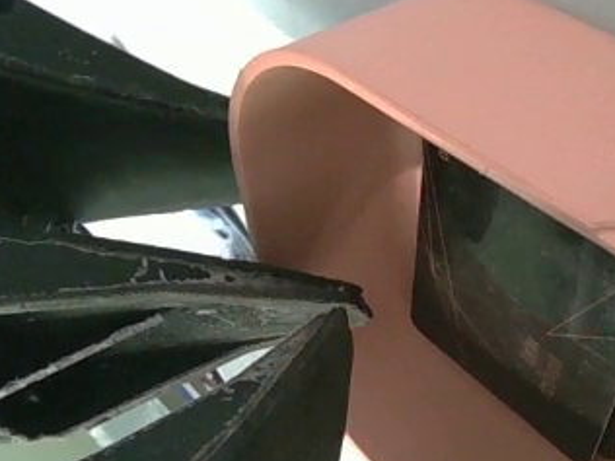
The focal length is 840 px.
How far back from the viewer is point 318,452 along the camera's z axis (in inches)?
4.86

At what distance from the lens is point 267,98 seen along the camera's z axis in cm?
14.7

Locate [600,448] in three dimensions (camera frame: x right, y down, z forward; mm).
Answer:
(59, 44, 162)

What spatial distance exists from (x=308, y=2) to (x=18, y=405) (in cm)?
10.7

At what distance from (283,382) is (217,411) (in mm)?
10

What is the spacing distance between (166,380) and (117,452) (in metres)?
0.097

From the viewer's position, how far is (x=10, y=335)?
176 millimetres

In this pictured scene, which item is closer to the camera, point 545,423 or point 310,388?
point 310,388

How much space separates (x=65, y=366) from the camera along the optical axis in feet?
0.580

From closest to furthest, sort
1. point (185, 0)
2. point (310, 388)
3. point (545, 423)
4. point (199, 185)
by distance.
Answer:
point (310, 388) → point (545, 423) → point (199, 185) → point (185, 0)

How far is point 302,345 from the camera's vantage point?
0.126 m

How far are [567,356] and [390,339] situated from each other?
4.8 centimetres

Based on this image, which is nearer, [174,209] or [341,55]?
[341,55]

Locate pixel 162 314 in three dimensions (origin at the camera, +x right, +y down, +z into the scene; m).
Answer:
(-0.026, 0.016, 0.168)

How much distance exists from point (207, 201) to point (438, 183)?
59mm

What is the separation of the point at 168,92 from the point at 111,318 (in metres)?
0.045

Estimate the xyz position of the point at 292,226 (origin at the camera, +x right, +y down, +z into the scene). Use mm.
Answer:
(-2, -1, 174)

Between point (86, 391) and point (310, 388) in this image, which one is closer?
point (310, 388)

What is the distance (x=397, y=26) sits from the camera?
0.130 metres

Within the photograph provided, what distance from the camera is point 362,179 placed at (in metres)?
0.177

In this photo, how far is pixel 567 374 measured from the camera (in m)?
0.157

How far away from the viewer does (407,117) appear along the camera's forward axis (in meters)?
0.112

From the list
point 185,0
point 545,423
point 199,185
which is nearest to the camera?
point 545,423
